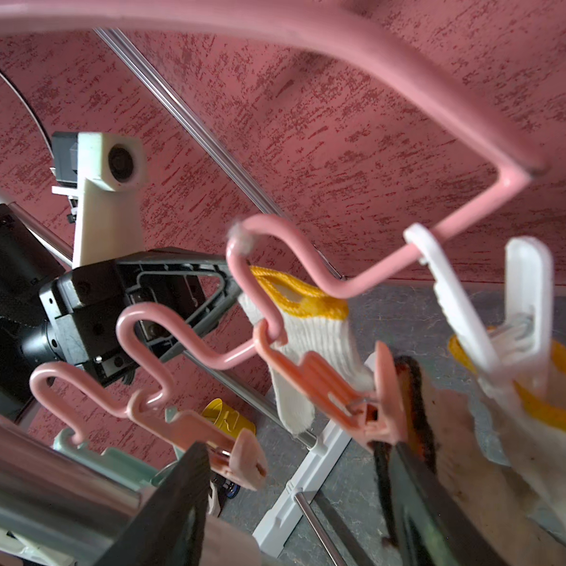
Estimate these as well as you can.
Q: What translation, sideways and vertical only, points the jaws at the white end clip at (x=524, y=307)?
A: right 7.1 centimeters and up 3.5 centimeters
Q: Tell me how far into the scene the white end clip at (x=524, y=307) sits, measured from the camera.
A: 10.1 centimeters
